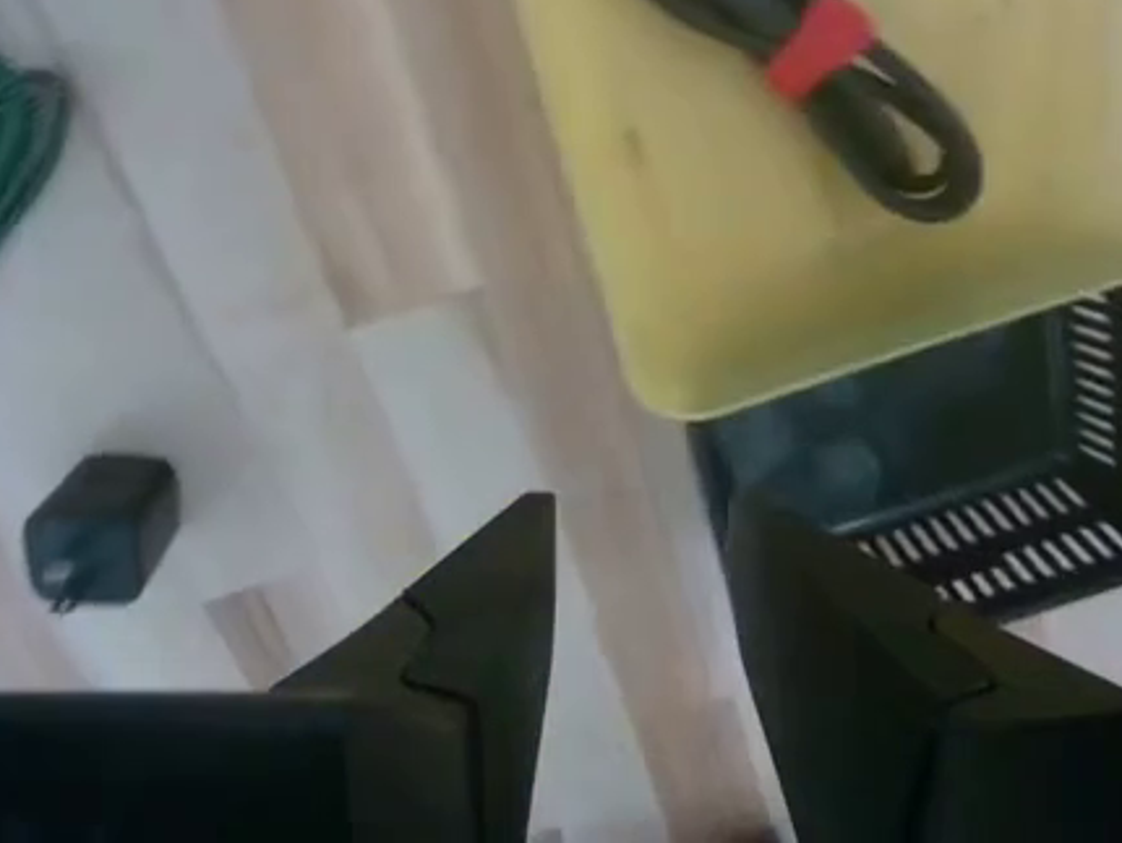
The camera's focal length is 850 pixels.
**Gust hitting the tiny black cube at [100, 528] on its outward-facing side: would it move right or left in the photo?**
Right

**If the yellow bin at [1120, 30] were slid sideways to the farther side edge of the photo, which edge would it reach, right or left?**
Left

